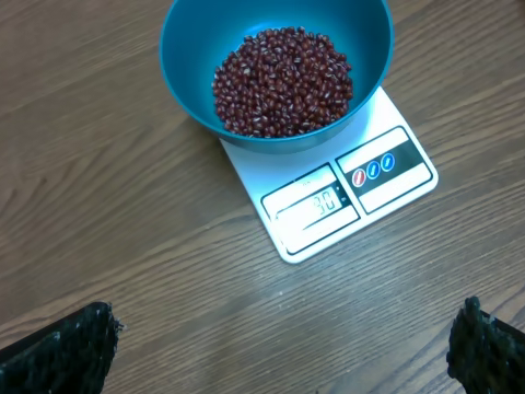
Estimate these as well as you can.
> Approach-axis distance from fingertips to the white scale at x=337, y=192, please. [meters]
Roughly 0.203 meters ahead of the tips.
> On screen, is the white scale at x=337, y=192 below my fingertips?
No.
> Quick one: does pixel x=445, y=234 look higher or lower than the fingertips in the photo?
In the photo, pixel x=445, y=234 appears higher than the fingertips.
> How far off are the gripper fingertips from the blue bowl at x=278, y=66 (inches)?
I estimate 10.1 inches.
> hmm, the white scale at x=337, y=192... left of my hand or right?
right
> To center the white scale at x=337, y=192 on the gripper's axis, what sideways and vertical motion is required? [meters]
It's 0.041 meters right and 0.057 meters down.
